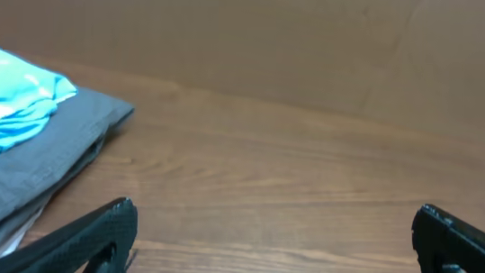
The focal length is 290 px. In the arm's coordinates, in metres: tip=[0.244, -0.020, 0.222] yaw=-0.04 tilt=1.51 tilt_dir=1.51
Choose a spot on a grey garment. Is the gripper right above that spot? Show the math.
Grey garment: pixel (31, 169)
Where the gripper would land: below the picture
Offset right in the picture ≈ -0.194 m
Offset up in the picture ≈ 0.146 m
Picture right, in the arm's axes = (cos(yaw), sin(yaw)) = (cos(-0.04), sin(-0.04)) = (0.999, -0.040)
Picture up, in the arm's axes = (-sin(yaw), cos(yaw)) = (0.040, 0.999)
Move = offset right × picture right + offset up × picture up = -0.194 × (0.999, -0.040) + 0.146 × (0.040, 0.999) = (-0.188, 0.154) m
New position = tip + move = (0.244, -0.020) + (-0.188, 0.154) = (0.056, 0.134) m
Length of the move = √((-0.188)² + 0.154²) = 0.243 m
Lined up (within 0.02 m)? 0.243 ≥ 0.02, so no
